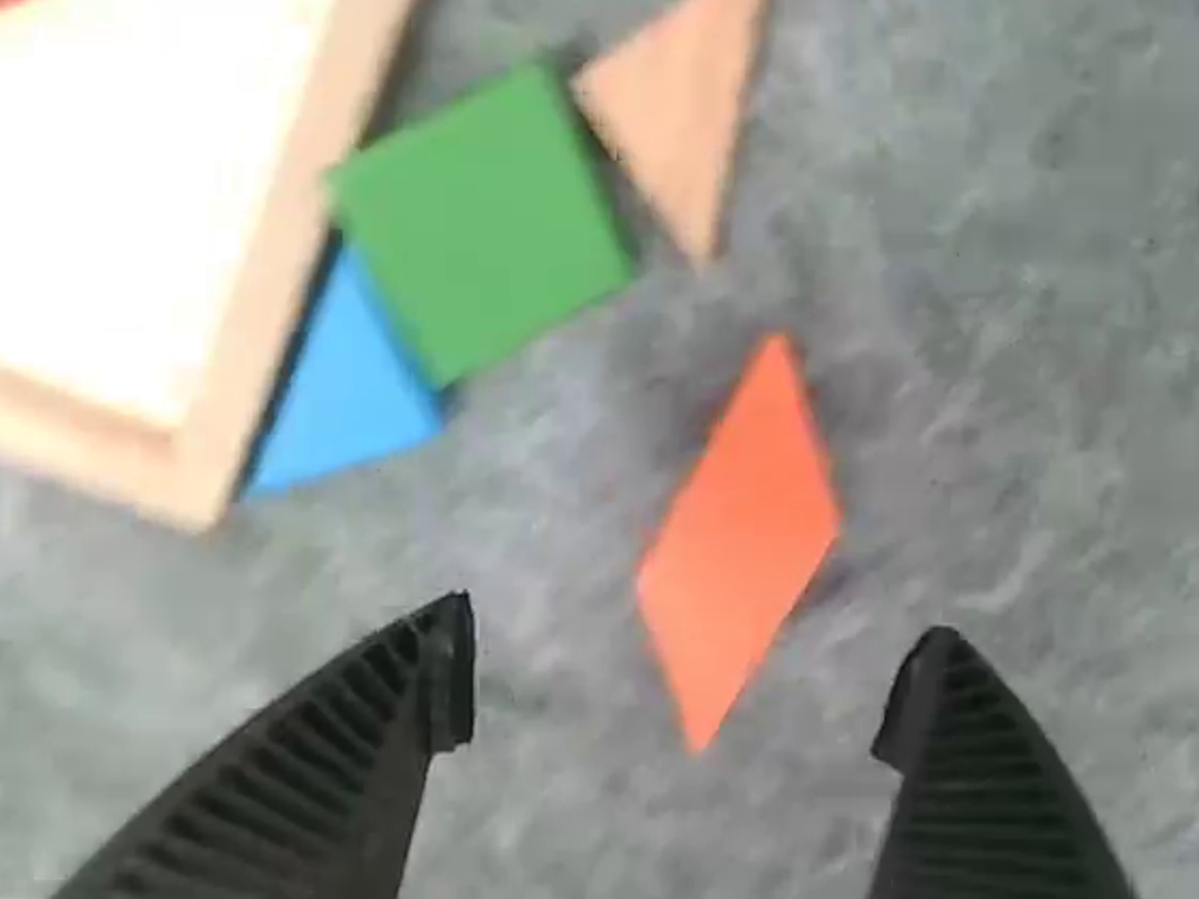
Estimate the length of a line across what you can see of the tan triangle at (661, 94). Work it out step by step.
Physical span ~ 2.4 cm
Edges: (578, 77), (741, 111)
Span in pixels = sqrt((741 - 578)**2 + (111 - 77)**2) = 167 px
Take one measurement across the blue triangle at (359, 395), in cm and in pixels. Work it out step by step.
Physical span ~ 2.4 cm
Edges: (294, 370), (438, 425)
Span in pixels = sqrt((438 - 294)**2 + (425 - 370)**2) = 154 px
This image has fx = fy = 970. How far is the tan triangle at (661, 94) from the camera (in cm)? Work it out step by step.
Depth = focal length * physical span / span in pixels = 970 * 2.4 / 167 = 13.9 cm
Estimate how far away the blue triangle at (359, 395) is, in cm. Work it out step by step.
Depth = focal length * physical span / span in pixels = 970 * 2.4 / 154 = 15.1 cm
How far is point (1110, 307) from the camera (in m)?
0.160
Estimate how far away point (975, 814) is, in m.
0.088
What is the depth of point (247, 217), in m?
0.149
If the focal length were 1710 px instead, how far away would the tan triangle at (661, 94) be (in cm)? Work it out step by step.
Depth = focal length * physical span / span in pixels = 1710 * 2.4 / 167 = 24.6 cm
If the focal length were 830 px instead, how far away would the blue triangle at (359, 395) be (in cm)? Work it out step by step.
Depth = focal length * physical span / span in pixels = 830 * 2.4 / 154 = 12.9 cm
